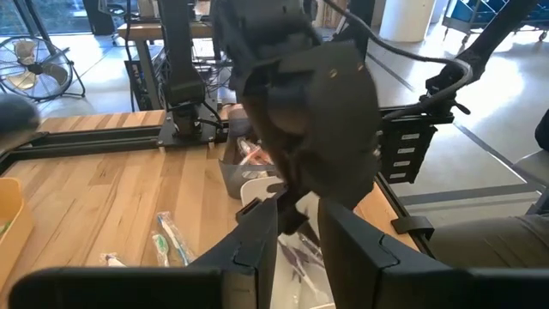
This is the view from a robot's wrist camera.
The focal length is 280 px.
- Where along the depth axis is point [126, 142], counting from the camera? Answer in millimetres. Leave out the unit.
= 616
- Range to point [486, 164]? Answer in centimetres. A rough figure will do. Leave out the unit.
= 191
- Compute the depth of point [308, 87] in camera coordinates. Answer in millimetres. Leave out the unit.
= 180
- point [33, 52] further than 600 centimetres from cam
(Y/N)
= N
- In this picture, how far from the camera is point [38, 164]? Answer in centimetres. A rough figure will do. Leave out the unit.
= 58
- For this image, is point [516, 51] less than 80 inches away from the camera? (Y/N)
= N
